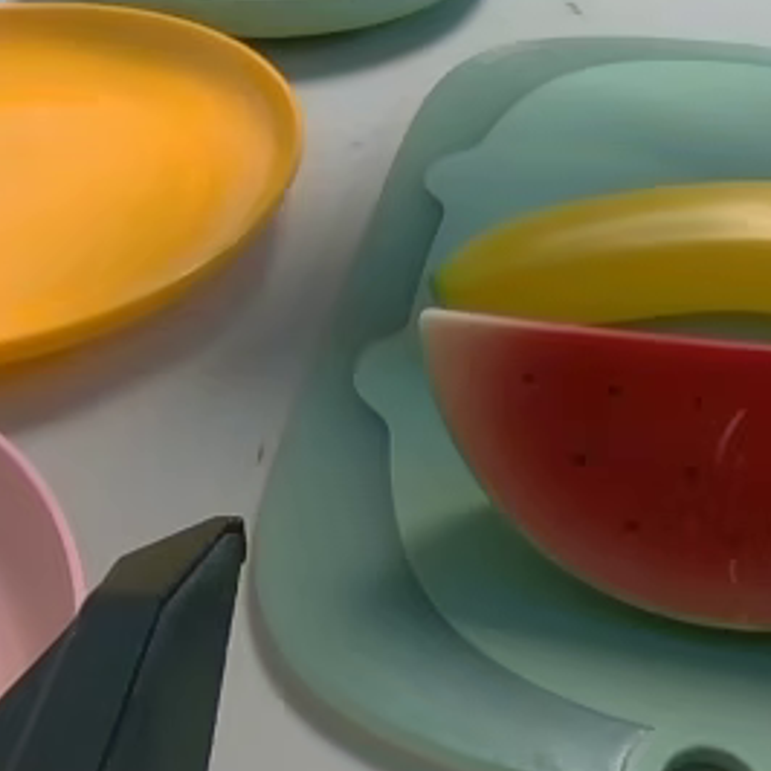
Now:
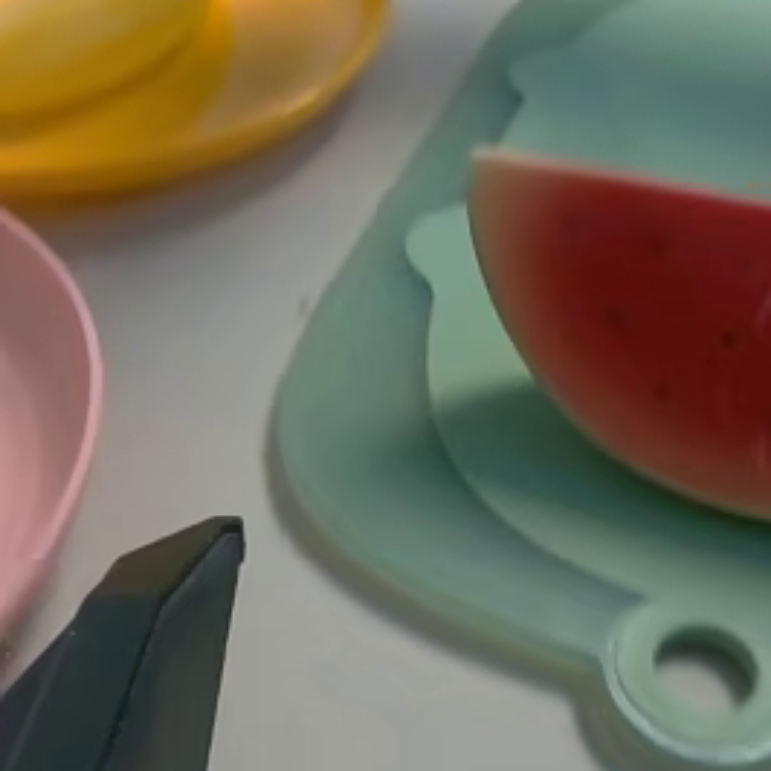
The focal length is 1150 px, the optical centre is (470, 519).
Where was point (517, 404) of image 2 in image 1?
[486, 536]
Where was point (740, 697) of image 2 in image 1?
out of view
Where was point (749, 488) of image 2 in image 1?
[725, 605]
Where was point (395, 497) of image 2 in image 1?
[383, 649]
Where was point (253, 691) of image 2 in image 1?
out of view
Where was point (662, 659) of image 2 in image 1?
out of view
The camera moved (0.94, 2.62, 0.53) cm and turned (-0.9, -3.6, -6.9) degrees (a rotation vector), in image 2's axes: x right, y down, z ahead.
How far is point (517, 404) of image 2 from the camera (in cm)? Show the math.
Match in image 1: (486, 536)
Lens distortion: small
Without the rotation = (486, 536) rotated by (0.9, 3.6, 6.9) degrees = (557, 524)
Disparity in y = 524 − 404 = 120 px
Pixels from centre = 524 − 519 = 5 px
Depth = (focal length × move down − pixels from centre × move ahead) ÷ disparity = (1150 × 2.62 − 5 × 0.53) ÷ 120 = (3013 − 2.65) ÷ 120 = 3010.35 ÷ 120 = 25.1 cm
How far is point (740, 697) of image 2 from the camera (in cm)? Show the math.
Match in image 1: out of view, so can't triangulate
Depth by eye ≈ 20.5 cm
